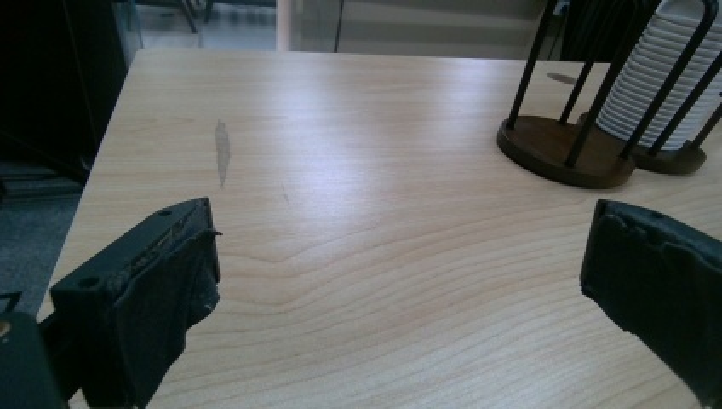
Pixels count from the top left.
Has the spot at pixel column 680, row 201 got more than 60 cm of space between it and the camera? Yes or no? no
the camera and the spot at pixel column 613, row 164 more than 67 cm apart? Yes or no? no
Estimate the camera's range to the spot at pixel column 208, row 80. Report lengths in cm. about 34.8 cm
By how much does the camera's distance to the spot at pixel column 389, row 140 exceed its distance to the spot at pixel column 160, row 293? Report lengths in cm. about 22.9 cm
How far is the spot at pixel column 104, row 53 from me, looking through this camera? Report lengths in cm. about 111.4 cm
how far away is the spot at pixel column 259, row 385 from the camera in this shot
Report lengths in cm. about 12.9 cm
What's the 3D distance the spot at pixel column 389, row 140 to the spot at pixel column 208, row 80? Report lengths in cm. about 18.7 cm
